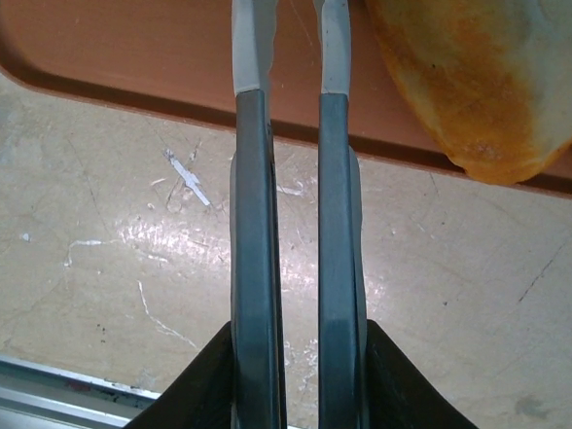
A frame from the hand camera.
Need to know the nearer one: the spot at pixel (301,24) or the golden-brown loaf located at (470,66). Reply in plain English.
Weighing the spot at pixel (301,24) against the golden-brown loaf located at (470,66) for camera distance, the nearer is the golden-brown loaf located at (470,66).
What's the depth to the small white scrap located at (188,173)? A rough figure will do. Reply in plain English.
The z-distance from the camera to the small white scrap located at (188,173) is 21 cm.
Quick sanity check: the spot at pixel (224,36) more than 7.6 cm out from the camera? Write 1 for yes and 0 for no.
1
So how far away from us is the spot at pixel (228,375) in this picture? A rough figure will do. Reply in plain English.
From the look of it, the spot at pixel (228,375) is 8 cm from the camera.
